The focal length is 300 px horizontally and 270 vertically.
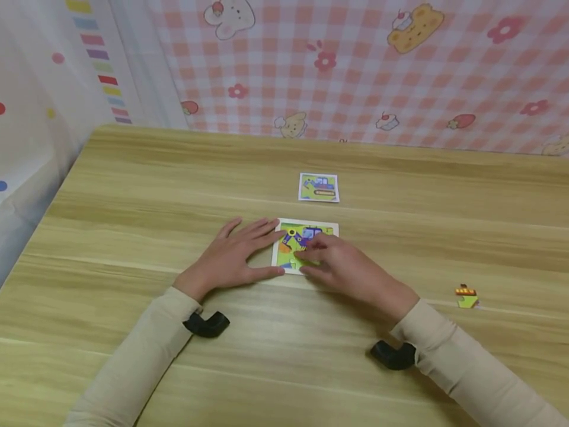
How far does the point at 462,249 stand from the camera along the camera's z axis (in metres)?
0.526

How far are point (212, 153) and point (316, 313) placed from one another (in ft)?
1.314

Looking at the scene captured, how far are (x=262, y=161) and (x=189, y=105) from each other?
0.189m

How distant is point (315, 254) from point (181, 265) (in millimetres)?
218

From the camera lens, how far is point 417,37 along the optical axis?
44.6 cm

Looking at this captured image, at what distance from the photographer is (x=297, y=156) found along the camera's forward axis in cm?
61.8

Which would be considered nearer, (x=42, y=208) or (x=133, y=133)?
(x=42, y=208)

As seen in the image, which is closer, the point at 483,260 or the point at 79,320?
the point at 79,320

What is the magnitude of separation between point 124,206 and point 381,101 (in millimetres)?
514

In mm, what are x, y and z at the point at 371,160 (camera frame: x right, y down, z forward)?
(173, -119, 620)

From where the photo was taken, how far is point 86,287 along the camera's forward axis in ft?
1.451

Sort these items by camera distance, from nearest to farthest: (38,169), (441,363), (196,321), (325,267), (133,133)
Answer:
1. (441,363)
2. (196,321)
3. (325,267)
4. (38,169)
5. (133,133)

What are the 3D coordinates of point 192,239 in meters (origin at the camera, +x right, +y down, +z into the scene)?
(-0.159, 0.050, 0.496)

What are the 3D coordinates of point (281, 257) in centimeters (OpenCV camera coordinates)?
(-0.5, 8.2, 49.9)

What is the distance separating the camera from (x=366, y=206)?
56.3 centimetres

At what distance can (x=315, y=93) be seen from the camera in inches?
21.42

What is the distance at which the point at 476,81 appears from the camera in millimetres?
511

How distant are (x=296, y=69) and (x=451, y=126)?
317 millimetres

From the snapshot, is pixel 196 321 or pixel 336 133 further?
pixel 336 133

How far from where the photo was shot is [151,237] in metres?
0.494

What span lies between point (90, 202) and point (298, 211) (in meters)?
0.393

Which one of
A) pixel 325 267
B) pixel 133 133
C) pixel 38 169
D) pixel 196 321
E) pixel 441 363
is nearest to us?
pixel 441 363

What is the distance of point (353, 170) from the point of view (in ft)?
1.979
